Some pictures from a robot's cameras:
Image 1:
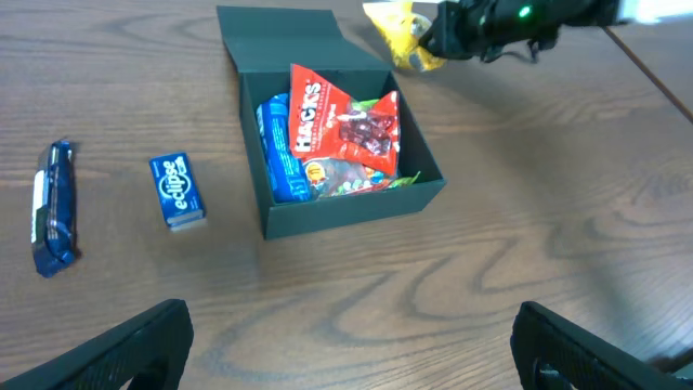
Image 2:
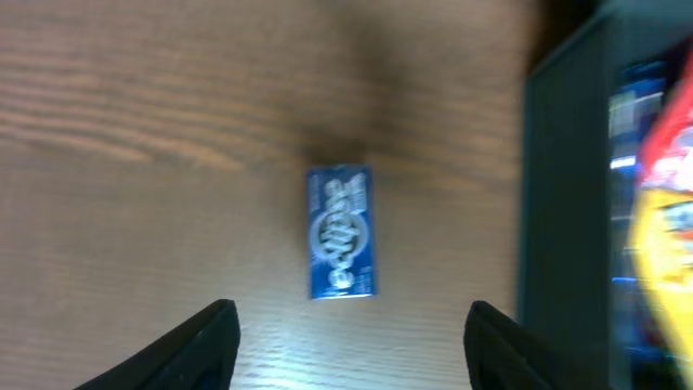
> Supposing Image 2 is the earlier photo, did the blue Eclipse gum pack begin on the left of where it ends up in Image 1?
No
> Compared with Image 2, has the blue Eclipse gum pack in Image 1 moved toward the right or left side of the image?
Left
